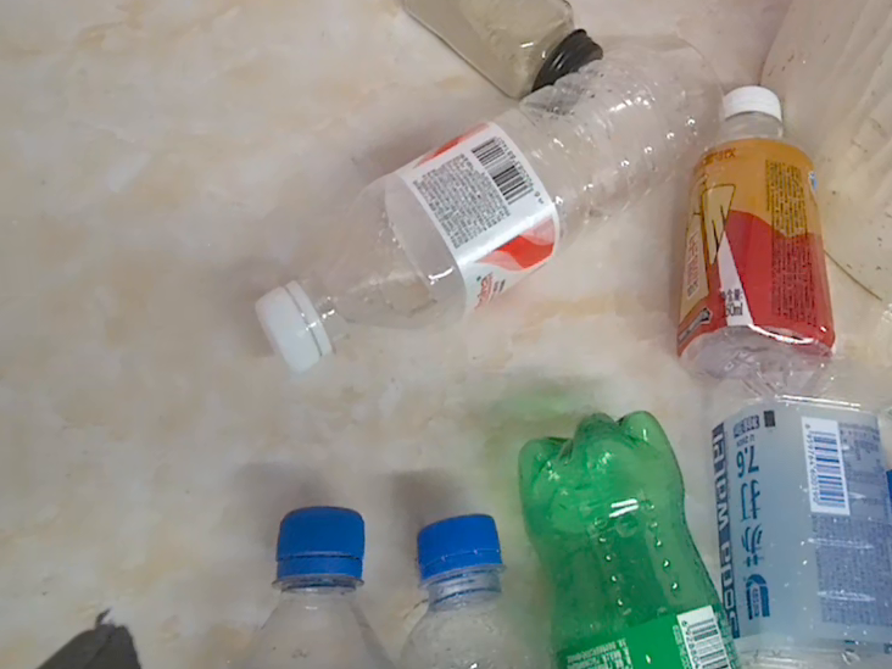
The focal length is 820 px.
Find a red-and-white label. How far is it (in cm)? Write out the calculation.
Pixel: (475, 191)
Opposite edges: (450, 143), (523, 274)
Span in pixels = sqrt((523 - 450)^2 + (274 - 143)^2) = 150 px
True span: about 5.8 cm
Depth = focal length * true span / span in pixels = 820 * 5.8 / 150 = 31.7 cm
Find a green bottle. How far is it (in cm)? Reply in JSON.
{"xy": [646, 663], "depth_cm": 25.9}
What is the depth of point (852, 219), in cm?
38.1
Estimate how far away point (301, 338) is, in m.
0.310
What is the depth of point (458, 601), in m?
0.280
